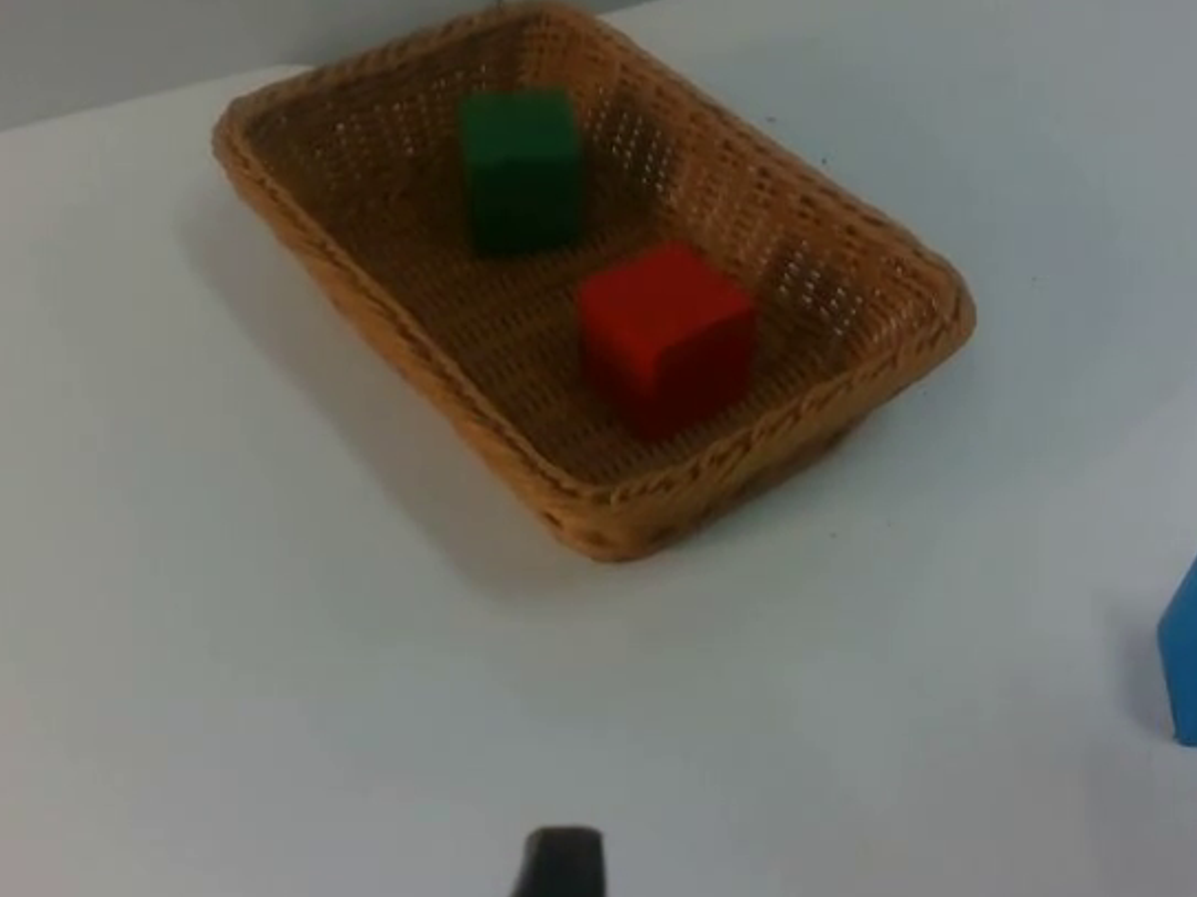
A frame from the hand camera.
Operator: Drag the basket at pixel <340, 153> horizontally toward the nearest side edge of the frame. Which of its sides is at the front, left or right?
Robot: left
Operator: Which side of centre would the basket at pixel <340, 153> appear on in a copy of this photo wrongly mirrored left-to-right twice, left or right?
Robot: left
